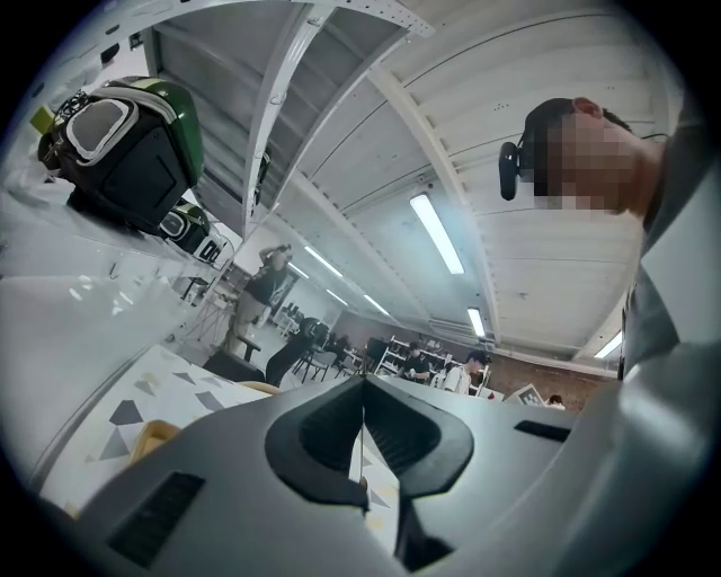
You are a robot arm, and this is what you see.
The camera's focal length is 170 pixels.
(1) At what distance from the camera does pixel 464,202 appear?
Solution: I'd estimate 1.455 metres.
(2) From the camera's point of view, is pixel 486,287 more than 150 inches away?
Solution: No.
